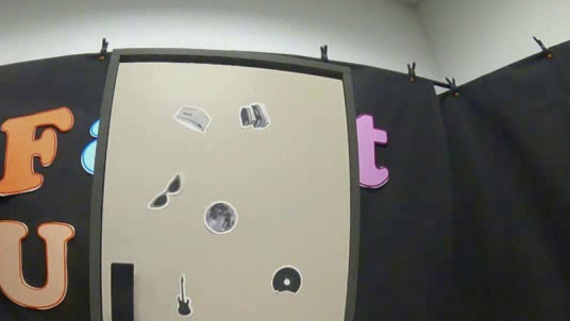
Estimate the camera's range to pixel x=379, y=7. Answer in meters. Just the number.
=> 1.622
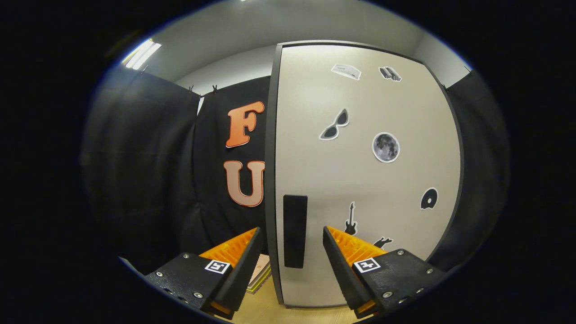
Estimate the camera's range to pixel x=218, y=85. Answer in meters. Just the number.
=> 0.957
